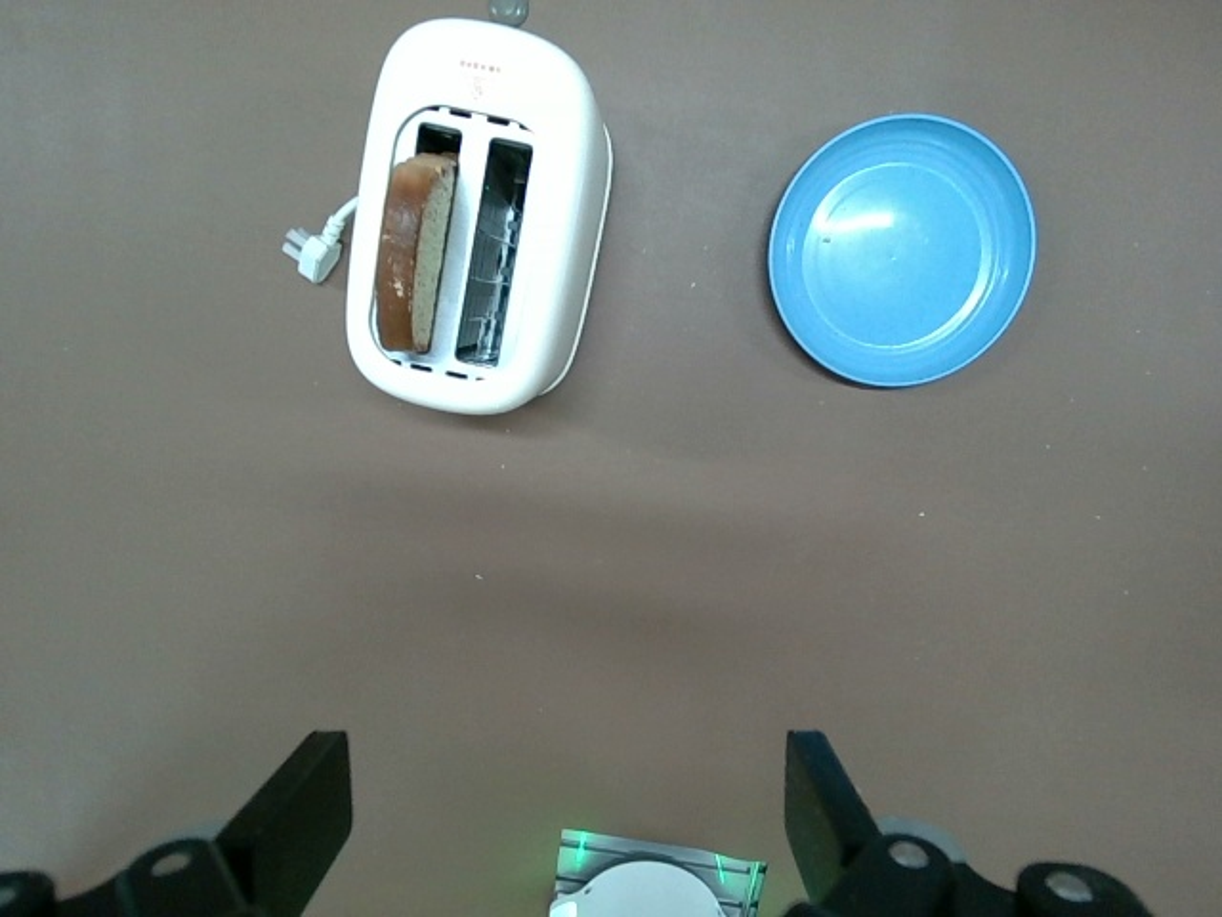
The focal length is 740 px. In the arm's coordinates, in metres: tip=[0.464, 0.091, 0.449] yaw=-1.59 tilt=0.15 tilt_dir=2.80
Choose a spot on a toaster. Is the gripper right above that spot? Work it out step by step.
Toaster: pixel (482, 216)
Where the gripper would land: (632, 413)
Gap right in the image ≈ -0.082 m
Gap up in the image ≈ 0.141 m
Image right, in the arm's axes = (cos(yaw), sin(yaw)) = (cos(-1.59), sin(-1.59)) = (-0.019, -1.000)
Image up, in the arm's axes = (-sin(yaw), cos(yaw)) = (1.000, -0.019)
Move = gap right × image right + gap up × image up = -0.082 × (-0.019, -1.000) + 0.141 × (1.000, -0.019) = (0.143, 0.079) m
Target = tip + move = (0.464, 0.091) + (0.143, 0.079) = (0.607, 0.170) m
Distance to move = √(0.143² + 0.079²) = 0.163 m
Lined up (within 0.02 m)? 0.163 ≥ 0.02, so no
